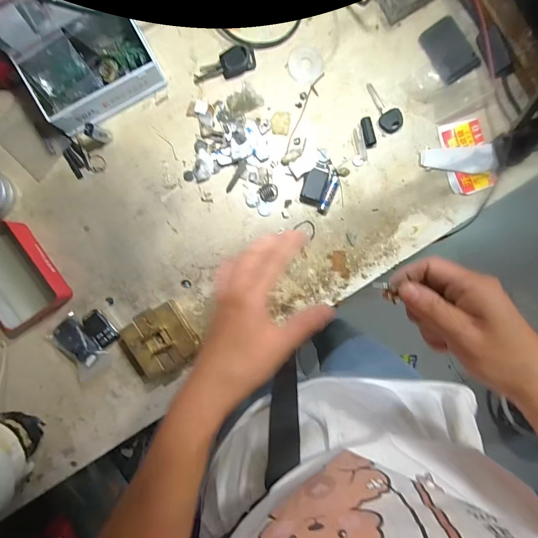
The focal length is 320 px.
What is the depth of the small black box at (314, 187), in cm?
44.5
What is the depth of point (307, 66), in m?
0.444
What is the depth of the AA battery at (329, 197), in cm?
44.6
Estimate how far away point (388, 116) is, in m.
0.437
